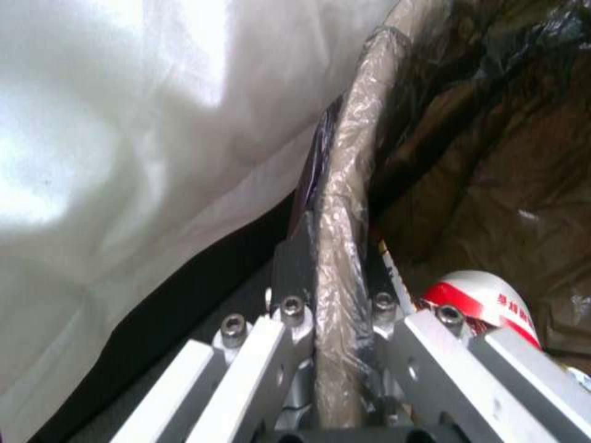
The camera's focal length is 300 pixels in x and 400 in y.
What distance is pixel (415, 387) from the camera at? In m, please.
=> 0.084
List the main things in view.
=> Metal gripper, plastic-covered rim, dark plastic liner, red and white item, shiny pale surface
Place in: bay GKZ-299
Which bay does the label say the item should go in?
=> The label says it should go in bay GKZ-299.
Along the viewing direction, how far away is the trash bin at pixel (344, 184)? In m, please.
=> 0.111
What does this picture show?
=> A robot gripper is closed around the plastic-covered rim of what looks like a trash bin, with a red and white item inside and a shiny pale surface on the left.
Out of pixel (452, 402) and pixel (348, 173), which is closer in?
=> pixel (452, 402)
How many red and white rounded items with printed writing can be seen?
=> There is one.
